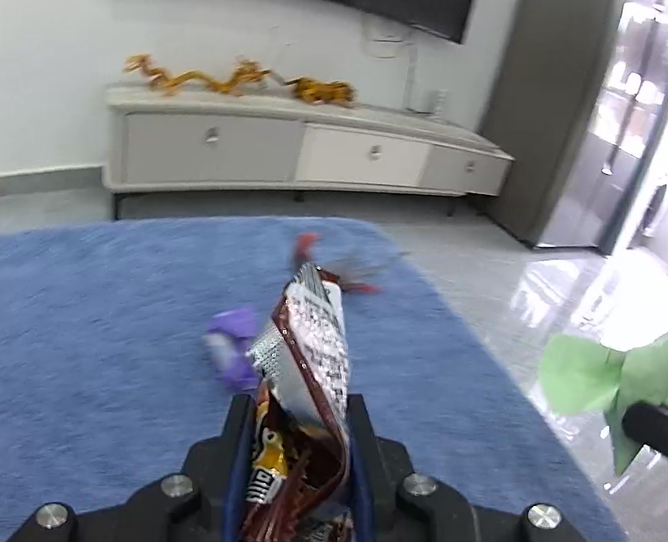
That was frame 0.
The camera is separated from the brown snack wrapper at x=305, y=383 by 0.09 m.
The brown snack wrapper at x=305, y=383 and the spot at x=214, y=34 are 1.52 m apart.
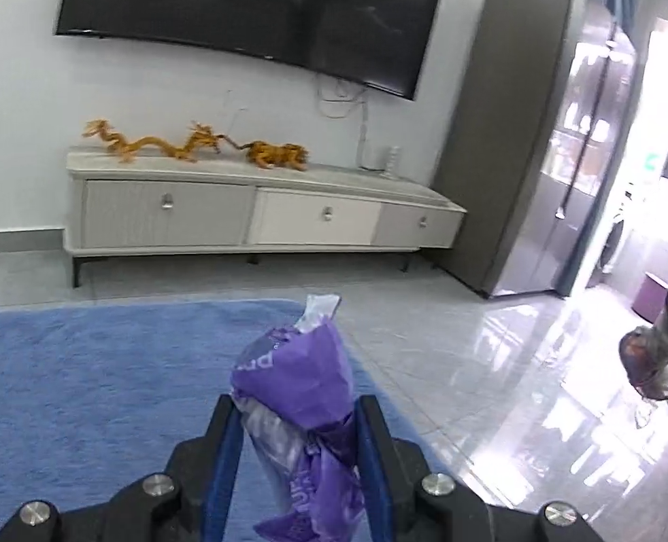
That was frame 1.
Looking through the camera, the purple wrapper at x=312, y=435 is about 0.10 m away.
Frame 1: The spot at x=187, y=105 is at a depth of 1.39 m.
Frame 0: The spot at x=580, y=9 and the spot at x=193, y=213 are 1.97 m apart.
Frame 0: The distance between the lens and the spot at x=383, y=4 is 1.42 m.
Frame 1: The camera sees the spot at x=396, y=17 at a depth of 1.59 m.
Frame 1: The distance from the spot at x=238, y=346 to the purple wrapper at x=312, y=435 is 0.34 m.
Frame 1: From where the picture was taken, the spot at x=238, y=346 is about 0.43 m away.
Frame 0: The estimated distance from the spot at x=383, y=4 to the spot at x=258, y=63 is 0.56 m.
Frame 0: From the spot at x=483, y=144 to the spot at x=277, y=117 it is 1.04 m.
